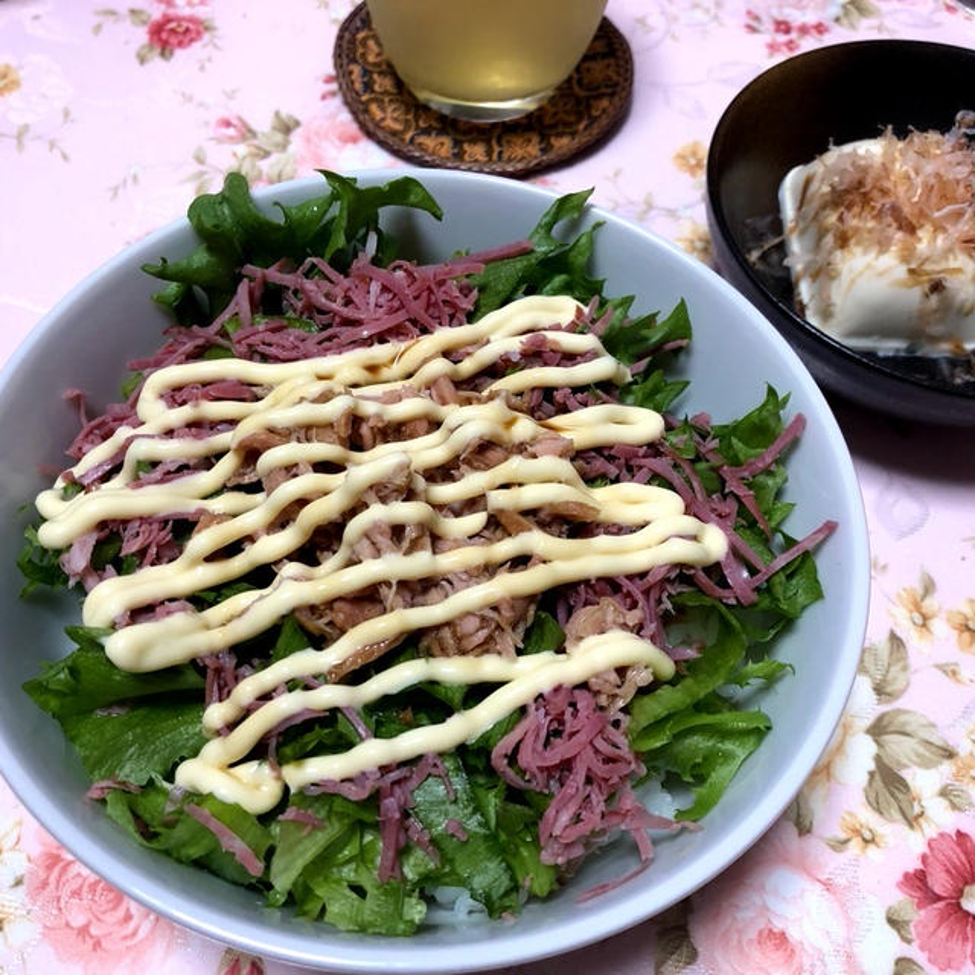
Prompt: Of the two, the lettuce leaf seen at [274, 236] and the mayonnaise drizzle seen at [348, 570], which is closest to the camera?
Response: The mayonnaise drizzle.

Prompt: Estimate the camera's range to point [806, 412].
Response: Approx. 37.0 centimetres.

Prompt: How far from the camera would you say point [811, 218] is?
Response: Approx. 45.6 centimetres.

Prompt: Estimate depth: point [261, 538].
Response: Approx. 34.3 centimetres.

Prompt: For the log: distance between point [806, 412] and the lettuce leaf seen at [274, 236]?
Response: Approx. 15.6 centimetres.

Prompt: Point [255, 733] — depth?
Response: Approx. 32.3 centimetres.

